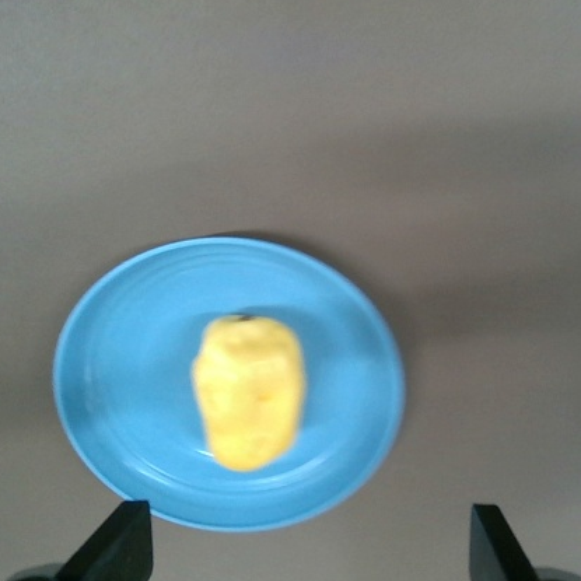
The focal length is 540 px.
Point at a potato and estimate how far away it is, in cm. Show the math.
Pixel: (249, 391)
Endpoints: (248, 317), (248, 471)
Size in the image = 471 - 317 = 154 px
Actual size: about 8.7 cm
Distance from the camera = focal length * actual size / size in the image = 540 * 8.7 / 154 = 30.5 cm
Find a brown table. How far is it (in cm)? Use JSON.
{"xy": [573, 191], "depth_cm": 31.1}
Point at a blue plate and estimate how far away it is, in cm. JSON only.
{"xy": [111, 332], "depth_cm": 31.1}
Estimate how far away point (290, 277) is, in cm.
31.0
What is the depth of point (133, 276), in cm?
29.7
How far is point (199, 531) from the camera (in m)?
0.384
